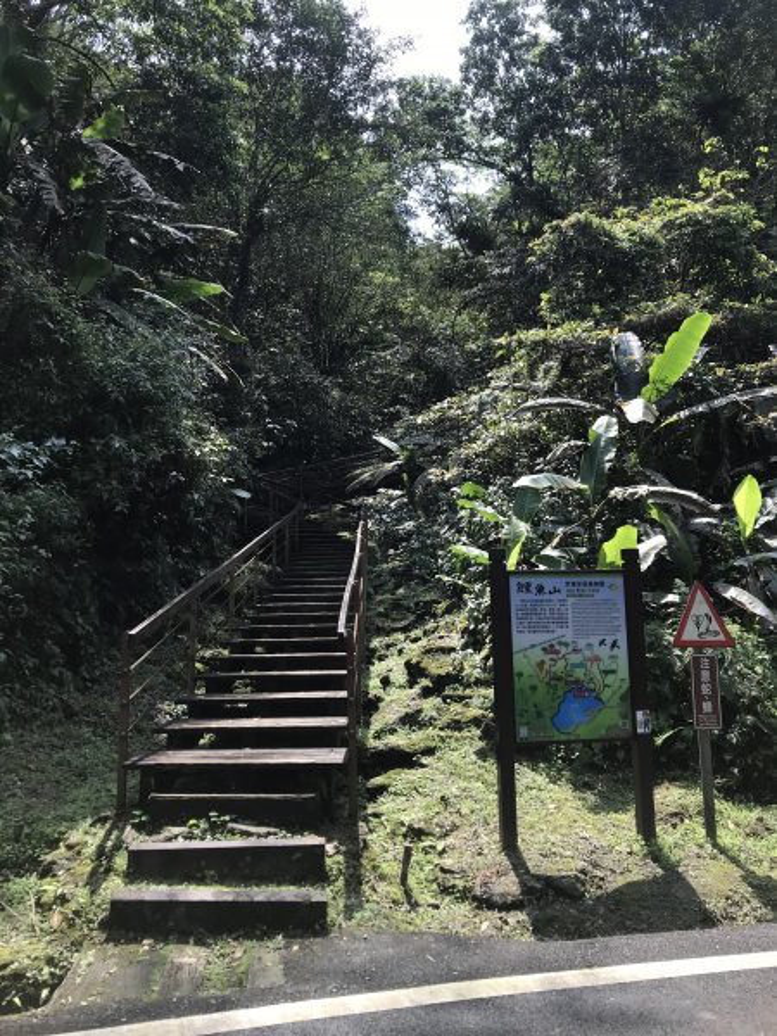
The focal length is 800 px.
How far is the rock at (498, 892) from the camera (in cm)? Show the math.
Endpoints: (472, 896), (524, 896)
Actual span ≈ 28.4 cm
Span in the image = 524 - 472 = 52 px
Distance = focal length · actual span / span in the image = 800 · 28.4 / 52 = 436.9 cm
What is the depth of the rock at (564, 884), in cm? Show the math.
Endpoints: (544, 883), (584, 883)
Actual span ≈ 22.2 cm
Span in the image = 584 - 544 = 40 px
Distance = focal length · actual span / span in the image = 800 · 22.2 / 40 = 444.0 cm
